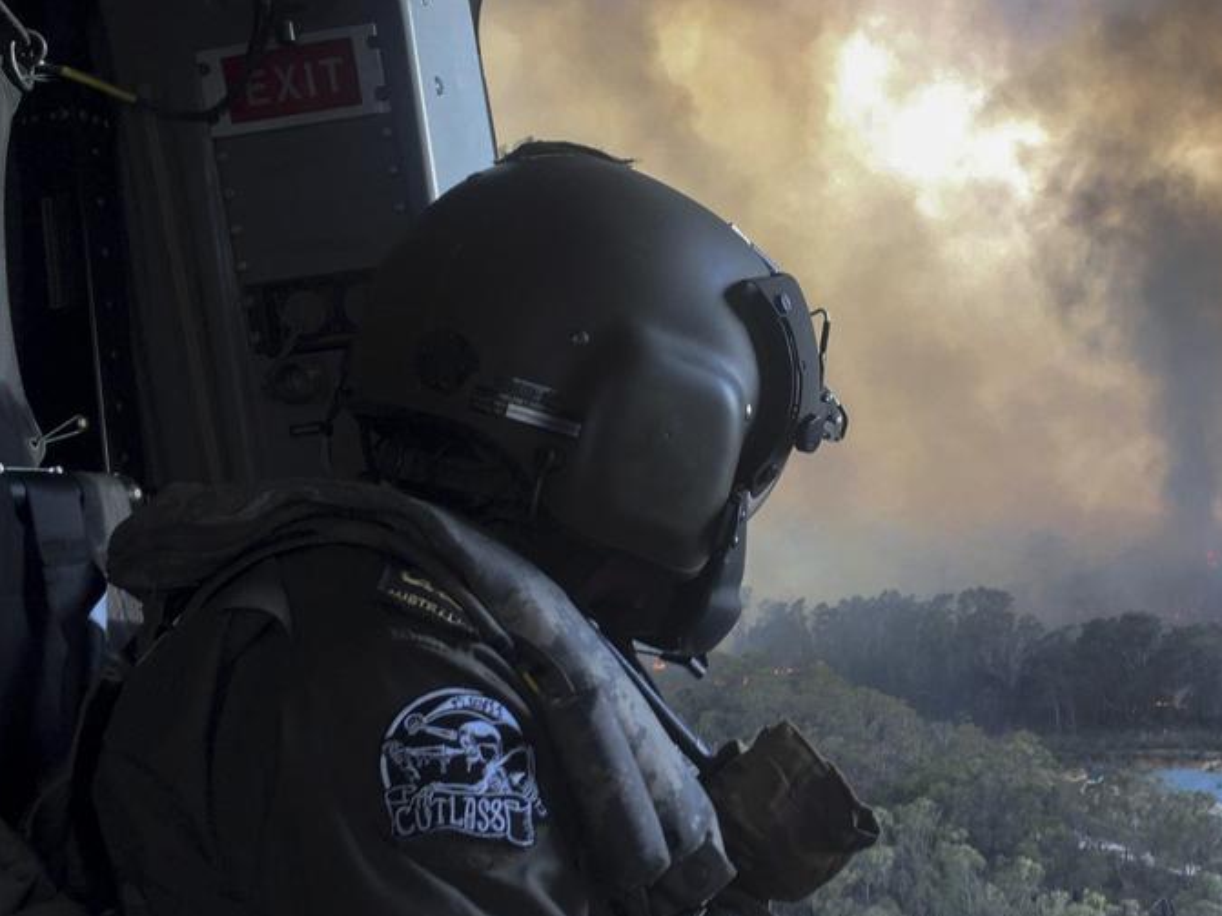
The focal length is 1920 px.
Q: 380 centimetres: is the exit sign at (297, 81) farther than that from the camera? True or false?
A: False.
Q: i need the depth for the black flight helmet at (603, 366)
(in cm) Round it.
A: ~122 centimetres.
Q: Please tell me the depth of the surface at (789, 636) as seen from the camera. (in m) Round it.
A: ~1.91 metres.
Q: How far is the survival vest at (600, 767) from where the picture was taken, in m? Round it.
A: ~1.07 metres.
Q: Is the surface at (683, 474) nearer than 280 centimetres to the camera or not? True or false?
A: True.
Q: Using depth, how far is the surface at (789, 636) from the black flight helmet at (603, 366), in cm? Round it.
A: ~74 centimetres.
